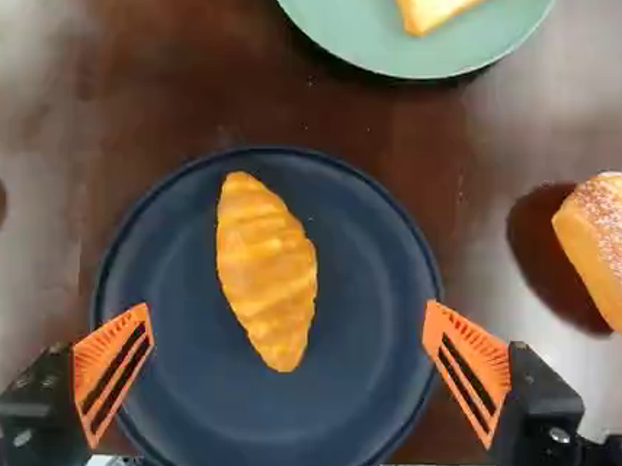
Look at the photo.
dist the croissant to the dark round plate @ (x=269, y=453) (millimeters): 145
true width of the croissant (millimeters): 68
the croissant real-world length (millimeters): 126
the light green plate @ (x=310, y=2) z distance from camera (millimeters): 276
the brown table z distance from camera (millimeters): 279
